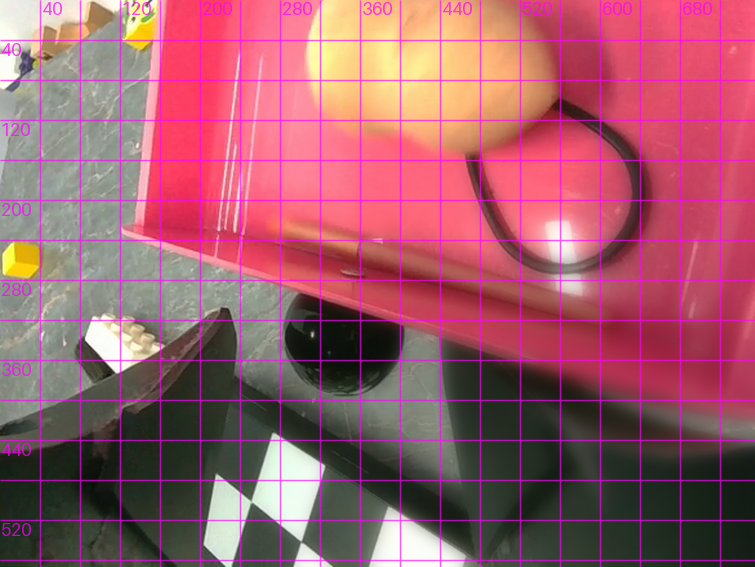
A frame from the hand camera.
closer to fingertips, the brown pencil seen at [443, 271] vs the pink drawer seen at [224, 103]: the brown pencil
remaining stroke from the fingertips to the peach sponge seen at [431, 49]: 46 millimeters
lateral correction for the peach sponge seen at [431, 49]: right
